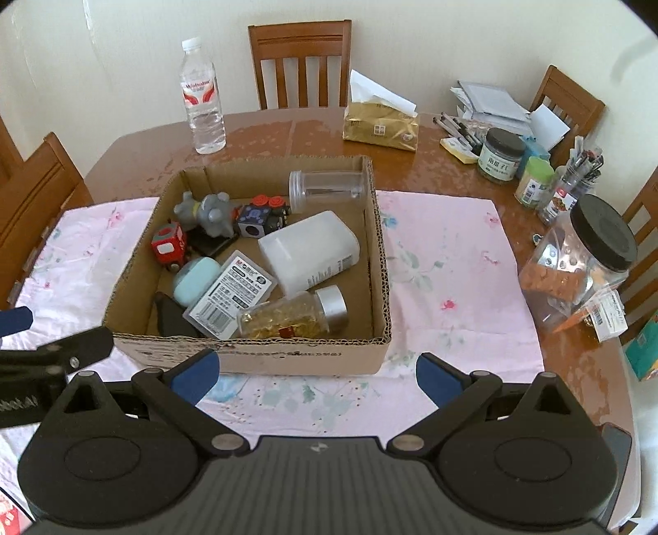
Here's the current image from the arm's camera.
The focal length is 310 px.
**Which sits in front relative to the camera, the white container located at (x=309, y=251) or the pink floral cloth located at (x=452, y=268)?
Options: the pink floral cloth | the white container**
the white container

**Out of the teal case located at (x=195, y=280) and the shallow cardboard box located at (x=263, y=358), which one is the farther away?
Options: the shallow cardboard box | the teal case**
the teal case

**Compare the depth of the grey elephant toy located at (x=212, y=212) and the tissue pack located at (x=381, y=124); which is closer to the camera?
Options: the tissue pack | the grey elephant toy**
the grey elephant toy

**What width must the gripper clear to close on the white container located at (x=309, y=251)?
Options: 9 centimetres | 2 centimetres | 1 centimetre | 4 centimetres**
9 centimetres

